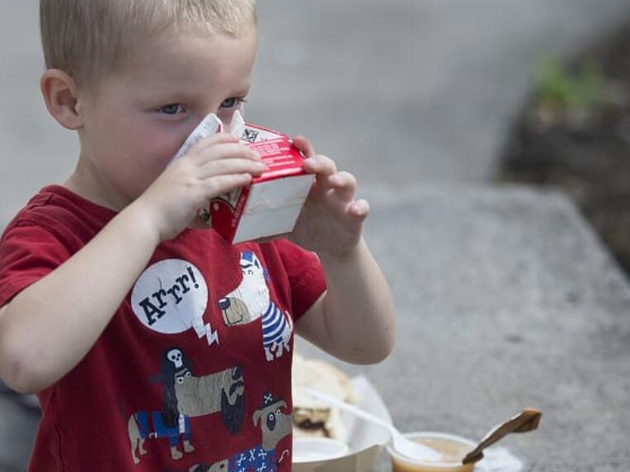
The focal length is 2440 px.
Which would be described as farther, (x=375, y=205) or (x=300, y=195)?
(x=375, y=205)

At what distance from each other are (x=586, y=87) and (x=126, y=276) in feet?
29.3

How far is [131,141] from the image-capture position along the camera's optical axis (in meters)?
3.81

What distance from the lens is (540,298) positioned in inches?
289

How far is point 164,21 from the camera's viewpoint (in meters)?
3.72

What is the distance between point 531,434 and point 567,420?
0.52 feet

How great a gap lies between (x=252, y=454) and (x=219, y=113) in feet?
2.34

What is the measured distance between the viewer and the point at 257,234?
3.81 m

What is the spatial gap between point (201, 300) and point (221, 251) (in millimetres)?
157

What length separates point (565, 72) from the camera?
13237 mm

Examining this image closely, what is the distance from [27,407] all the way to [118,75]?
461 cm

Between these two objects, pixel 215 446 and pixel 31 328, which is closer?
pixel 31 328

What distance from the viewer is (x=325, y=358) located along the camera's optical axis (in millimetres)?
6558

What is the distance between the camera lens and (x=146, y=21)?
373 cm

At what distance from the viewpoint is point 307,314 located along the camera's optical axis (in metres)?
4.54

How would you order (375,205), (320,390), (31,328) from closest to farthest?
1. (31,328)
2. (320,390)
3. (375,205)

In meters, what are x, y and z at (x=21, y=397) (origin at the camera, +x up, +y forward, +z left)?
(-0.55, 8.31, 1.01)

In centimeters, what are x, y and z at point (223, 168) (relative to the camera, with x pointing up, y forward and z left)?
(10, 359, 14)

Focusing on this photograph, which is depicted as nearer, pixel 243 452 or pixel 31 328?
pixel 31 328

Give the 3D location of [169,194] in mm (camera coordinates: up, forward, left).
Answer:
(62, 3581, 214)

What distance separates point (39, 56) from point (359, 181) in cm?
400

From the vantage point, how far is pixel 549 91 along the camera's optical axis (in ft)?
39.7

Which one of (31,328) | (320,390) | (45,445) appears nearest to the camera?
(31,328)
